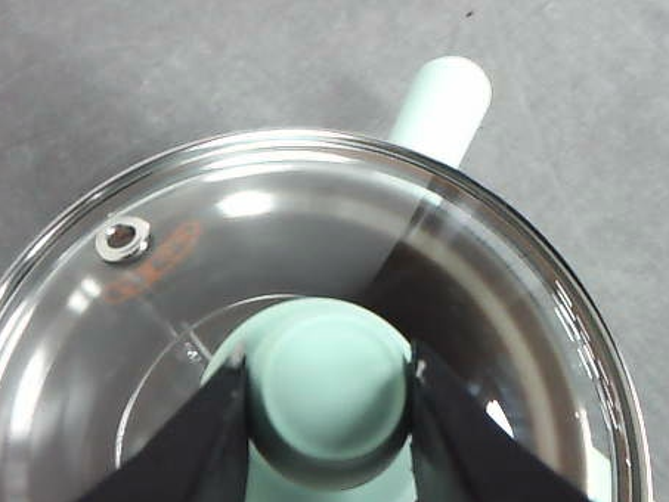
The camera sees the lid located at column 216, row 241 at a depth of 18.3 centimeters.
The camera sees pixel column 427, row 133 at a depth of 24.9 centimeters.
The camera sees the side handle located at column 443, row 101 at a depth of 25.7 centimeters.
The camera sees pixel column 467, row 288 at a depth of 17.7 centimeters.
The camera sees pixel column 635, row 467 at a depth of 15.9 centimeters.
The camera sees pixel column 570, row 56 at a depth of 42.4 centimeters.
